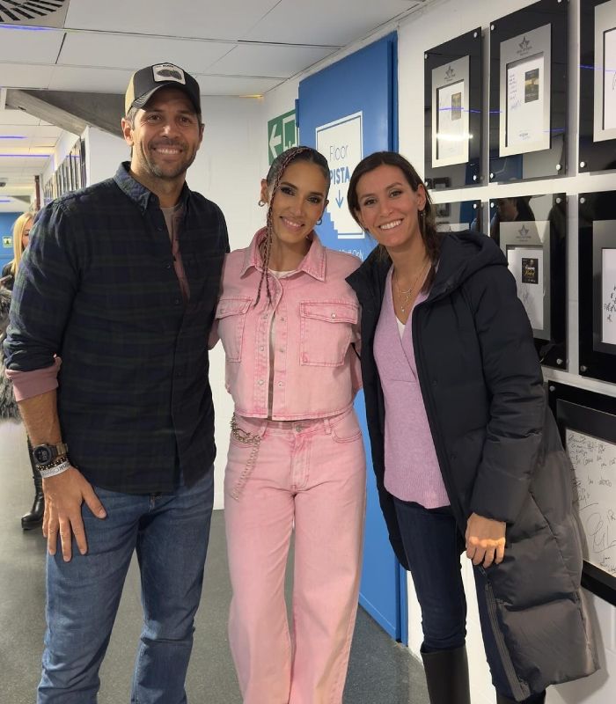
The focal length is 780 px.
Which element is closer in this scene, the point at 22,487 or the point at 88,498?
the point at 88,498

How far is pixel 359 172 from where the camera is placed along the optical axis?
2.00 metres

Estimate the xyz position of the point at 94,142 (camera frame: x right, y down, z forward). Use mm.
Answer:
(-1160, -1141, 4238)

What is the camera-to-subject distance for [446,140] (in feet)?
7.84

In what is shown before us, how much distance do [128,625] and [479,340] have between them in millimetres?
2130

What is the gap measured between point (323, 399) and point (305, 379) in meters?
0.07

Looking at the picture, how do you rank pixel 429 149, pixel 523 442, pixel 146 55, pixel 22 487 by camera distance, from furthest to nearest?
1. pixel 22 487
2. pixel 146 55
3. pixel 429 149
4. pixel 523 442

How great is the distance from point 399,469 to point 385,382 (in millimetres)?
224

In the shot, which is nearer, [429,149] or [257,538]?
[257,538]

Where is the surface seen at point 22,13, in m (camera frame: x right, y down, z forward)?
(-0.94, -1.11, 2.57)

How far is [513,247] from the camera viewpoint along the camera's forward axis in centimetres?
208

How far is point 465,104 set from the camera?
2.25 metres

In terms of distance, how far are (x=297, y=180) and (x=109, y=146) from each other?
2595 mm

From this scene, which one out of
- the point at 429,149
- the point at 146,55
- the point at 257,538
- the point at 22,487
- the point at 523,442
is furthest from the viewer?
the point at 22,487

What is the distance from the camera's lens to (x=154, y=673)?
206cm

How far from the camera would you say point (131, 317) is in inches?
72.5

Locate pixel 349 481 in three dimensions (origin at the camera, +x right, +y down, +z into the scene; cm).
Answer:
(11, 34, 202)

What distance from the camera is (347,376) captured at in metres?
2.09

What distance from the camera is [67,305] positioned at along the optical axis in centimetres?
180

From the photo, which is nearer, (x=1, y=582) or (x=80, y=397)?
(x=80, y=397)

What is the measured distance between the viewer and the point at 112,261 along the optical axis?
1833 millimetres

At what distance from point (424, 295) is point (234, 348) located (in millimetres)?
518

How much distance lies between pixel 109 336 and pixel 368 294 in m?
0.65
